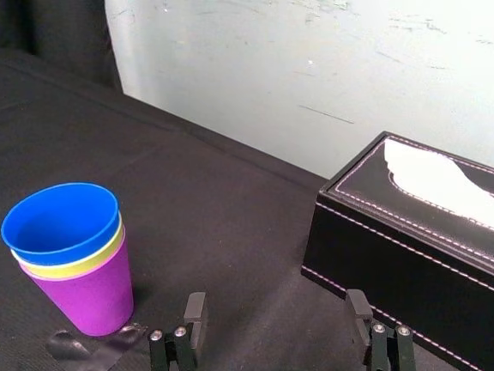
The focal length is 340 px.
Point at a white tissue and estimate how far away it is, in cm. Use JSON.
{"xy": [458, 185], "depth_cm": 23.5}
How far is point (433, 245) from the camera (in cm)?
20.8
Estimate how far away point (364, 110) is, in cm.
60.8
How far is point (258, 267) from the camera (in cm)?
31.1
